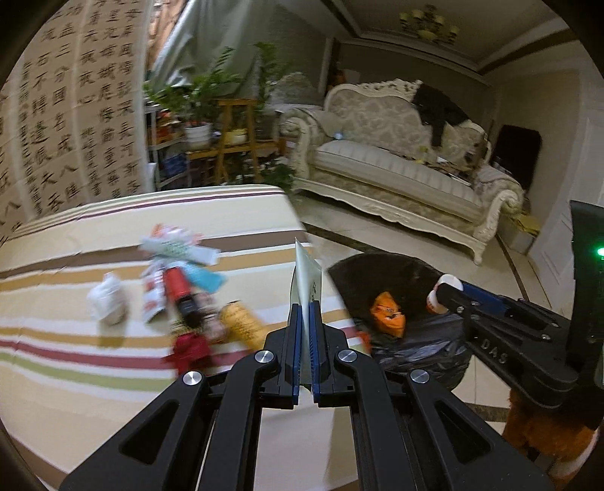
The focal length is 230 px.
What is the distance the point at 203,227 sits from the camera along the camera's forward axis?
0.979 ft

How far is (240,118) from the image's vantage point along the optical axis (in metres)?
1.111

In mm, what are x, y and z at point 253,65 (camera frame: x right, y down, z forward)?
(-379, -1386, 1255)

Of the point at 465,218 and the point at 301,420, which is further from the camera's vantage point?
the point at 465,218

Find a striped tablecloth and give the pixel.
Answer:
(75, 359)

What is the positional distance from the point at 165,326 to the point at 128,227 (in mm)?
206

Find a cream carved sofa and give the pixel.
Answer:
(396, 151)

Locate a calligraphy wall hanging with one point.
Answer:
(75, 106)

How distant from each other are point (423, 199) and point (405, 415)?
156.0cm

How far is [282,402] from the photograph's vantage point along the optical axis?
0.065m

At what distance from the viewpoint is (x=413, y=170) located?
52.85 inches

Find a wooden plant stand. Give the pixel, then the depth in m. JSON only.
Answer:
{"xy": [236, 149], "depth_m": 1.159}

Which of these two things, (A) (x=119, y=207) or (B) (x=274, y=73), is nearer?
(A) (x=119, y=207)

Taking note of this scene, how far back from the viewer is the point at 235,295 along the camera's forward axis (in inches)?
8.46

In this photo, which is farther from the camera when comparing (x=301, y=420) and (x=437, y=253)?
(x=437, y=253)

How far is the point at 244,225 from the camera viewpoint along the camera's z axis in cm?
31.1

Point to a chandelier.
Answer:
[429,22]

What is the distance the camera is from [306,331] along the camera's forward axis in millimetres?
102

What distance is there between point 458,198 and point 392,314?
4.205 feet

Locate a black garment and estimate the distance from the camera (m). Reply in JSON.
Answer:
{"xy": [437, 106], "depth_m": 1.482}

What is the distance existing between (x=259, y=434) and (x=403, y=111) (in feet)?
7.330

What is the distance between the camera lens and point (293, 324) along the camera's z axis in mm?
99

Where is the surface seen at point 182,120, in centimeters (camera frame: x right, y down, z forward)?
(-85.2, -92.8, 124.2)
